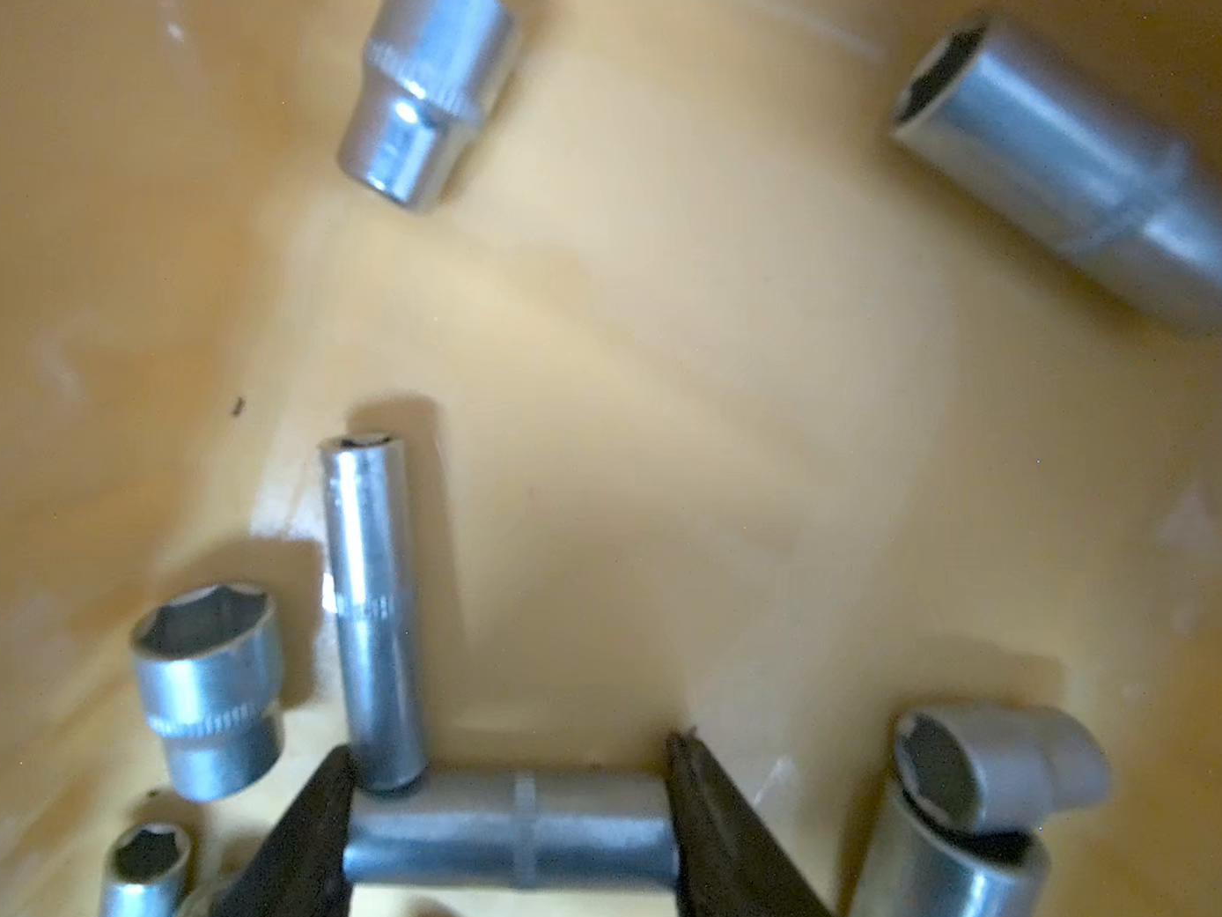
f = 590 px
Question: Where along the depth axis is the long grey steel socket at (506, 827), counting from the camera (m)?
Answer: 0.084 m.

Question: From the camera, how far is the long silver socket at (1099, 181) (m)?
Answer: 0.068 m.

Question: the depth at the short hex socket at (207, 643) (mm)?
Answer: 85 mm.

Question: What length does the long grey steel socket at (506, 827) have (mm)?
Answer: 46 mm.

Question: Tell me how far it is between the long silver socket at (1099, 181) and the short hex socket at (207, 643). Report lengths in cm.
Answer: 12.6 cm.

